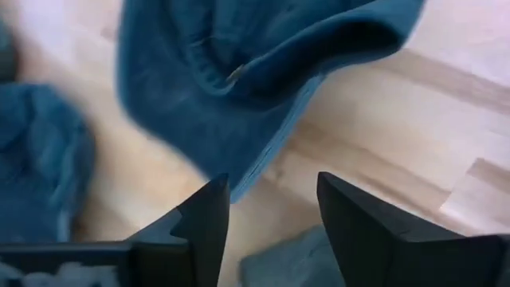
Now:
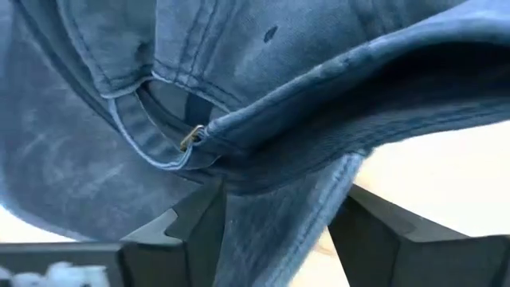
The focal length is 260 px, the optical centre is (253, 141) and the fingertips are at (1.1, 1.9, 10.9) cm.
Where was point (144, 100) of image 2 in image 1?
[204, 51]
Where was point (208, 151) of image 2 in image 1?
[244, 83]
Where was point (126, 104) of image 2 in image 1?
[196, 51]
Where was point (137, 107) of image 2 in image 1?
[202, 54]
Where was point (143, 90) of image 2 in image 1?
[204, 44]
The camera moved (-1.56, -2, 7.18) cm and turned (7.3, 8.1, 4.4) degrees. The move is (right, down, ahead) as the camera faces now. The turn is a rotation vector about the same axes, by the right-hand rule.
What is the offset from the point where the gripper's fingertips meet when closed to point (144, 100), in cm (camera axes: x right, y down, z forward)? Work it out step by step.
In image 1: (204, 51)
Lens distortion: small, but the point shifts too little to triangulate reliably
Estimated depth ≈ 13.6 cm
Right of the camera = (x - centre x) × depth / focal length = (144 - 253) × 13.6 / 260 = -5.7 cm
Down from the camera = (y - centre y) × depth / focal length = (100 - 141) × 13.6 / 260 = -2.1 cm
Offset = (right, down, depth) - fingertips = (-5.7, -2.1, 13.6) - (1.1, 1.9, 10.9) = (-6.8, -4.0, 2.7) cm
Between the fingers? no
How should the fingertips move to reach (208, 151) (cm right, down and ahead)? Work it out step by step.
In image 1: (244, 83)
Lens distortion: small
Corrected for the turn = (244, 83) rotated by (-7.3, -8.1, -4.4) degrees = (204, 119)
Parallax in y = 119 - 151 = -32 px
Pixels from centre = 119 - 141 = -22 px
Depth = (focal length × move down - pixels from centre × move ahead) / parallax = (260 × (-2) - (-22) × 7.18) / (-32) = (-520 - (-157.96)) / (-32) = -362.04 / (-32) = 11.3 cm
Right of the camera = (x - centre x) × depth / focal length = (208 - 253) × 11.3 / 260 = -2.0 cm
Down from the camera = (y - centre y) × depth / focal length = (151 - 141) × 11.3 / 260 = 0.4 cm
Offset = (right, down, depth) - fingertips = (-2.0, 0.4, 11.3) - (1.1, 1.9, 10.9) = (-3.1, -1.5, 0.4) cm
Between the fingers? maybe
